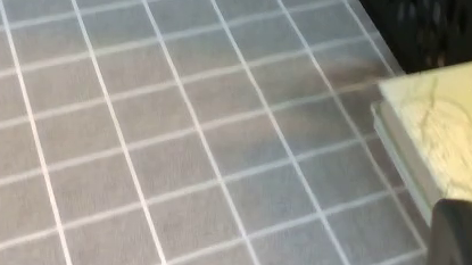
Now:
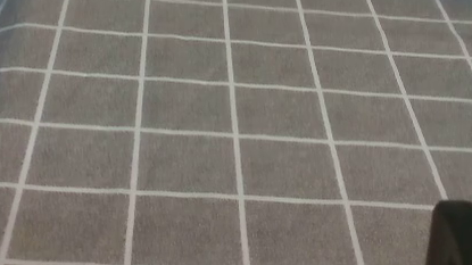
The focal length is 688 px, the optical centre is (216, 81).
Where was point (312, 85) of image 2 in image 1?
[52, 224]
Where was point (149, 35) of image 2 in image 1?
out of view
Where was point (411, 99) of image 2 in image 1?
[149, 205]
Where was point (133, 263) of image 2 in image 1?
out of view
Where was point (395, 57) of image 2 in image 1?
[130, 152]
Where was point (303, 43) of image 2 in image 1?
[36, 167]
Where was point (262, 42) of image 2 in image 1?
out of view
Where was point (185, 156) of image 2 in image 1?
out of view
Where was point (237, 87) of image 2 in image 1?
out of view
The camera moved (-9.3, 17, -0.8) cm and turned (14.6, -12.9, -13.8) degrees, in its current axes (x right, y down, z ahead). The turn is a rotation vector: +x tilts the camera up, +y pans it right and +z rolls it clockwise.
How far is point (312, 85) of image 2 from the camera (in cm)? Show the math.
Same point in image 1: (52, 224)
Lens distortion: small
With the camera's turn undone = (52, 224) rotated by (-14.6, 12.9, 13.8) degrees = (150, 383)
Shift in y = 383 - 85 = 298 px
Pixels from centre = 383 - 81 = 302 px
Depth = (focal length · move down - pixels from centre · move ahead) / shift = (688 · 17 - 302 · (-0.8)) / 298 = (11696 - (-241.6)) / 298 = 11937.6 / 298 = 40.1 cm
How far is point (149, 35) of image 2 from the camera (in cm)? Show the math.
Same point in image 1: out of view, so can't triangulate
Depth by eye ≈ 42.1 cm
